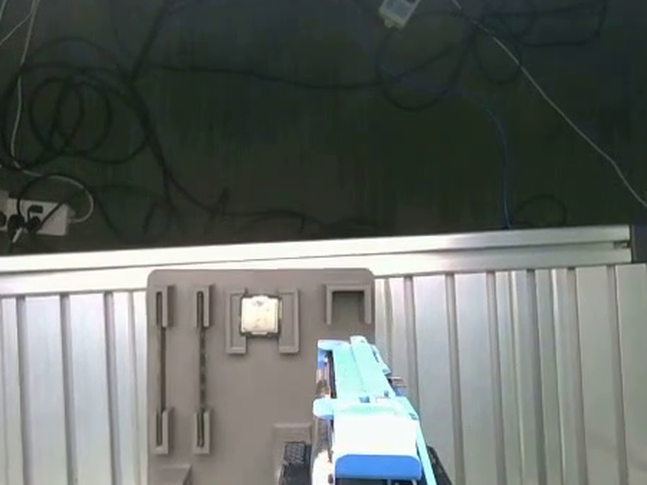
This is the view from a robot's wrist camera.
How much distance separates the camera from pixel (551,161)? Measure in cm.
About 140.8cm.
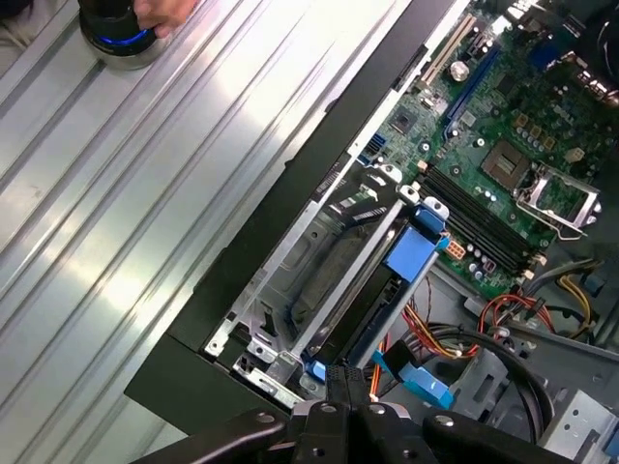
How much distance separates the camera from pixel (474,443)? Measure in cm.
About 9.9cm.
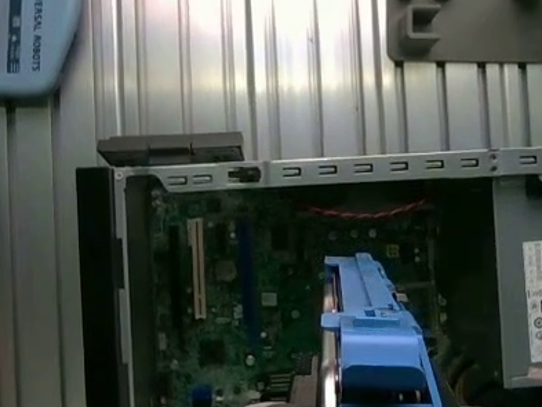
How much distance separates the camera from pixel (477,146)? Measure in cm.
About 49.9cm.
